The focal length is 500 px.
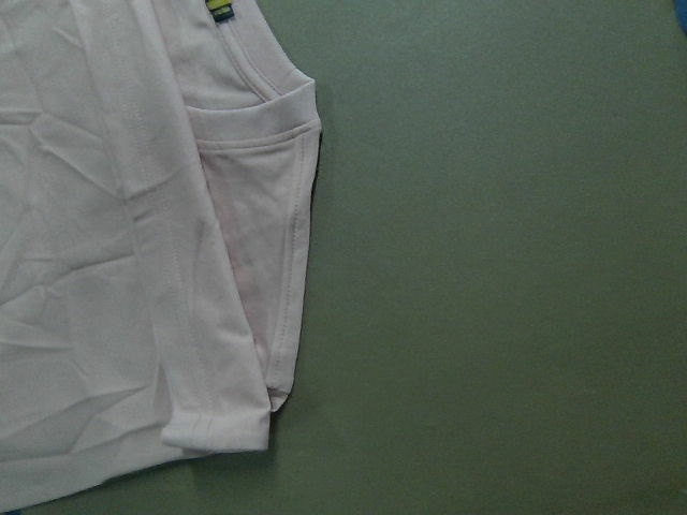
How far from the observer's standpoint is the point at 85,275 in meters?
0.27

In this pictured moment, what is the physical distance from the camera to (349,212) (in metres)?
0.25

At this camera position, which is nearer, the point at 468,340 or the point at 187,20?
the point at 468,340

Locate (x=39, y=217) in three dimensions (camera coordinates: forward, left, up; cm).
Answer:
(27.1, 16.7, 2.1)

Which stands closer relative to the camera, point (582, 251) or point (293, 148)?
point (582, 251)

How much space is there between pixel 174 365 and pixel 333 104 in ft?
0.51

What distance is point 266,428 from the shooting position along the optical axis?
24.5cm

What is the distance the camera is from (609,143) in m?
0.23

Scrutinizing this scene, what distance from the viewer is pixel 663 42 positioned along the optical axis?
9.02 inches

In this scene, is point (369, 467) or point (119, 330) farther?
point (119, 330)

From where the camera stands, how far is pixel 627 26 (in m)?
0.23

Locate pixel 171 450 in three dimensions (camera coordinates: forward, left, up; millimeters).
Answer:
(257, 90, -101)

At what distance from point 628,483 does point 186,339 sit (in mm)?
222

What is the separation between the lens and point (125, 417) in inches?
10.26

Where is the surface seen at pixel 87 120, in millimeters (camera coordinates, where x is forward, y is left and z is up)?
(268, 139, 73)

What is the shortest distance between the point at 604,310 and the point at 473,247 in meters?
0.07

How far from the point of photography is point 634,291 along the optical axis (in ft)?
0.74

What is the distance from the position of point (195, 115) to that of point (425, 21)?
0.13 metres

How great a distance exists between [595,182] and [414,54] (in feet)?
0.35

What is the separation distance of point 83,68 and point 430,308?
226 millimetres

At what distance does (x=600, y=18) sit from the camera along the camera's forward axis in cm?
23.3
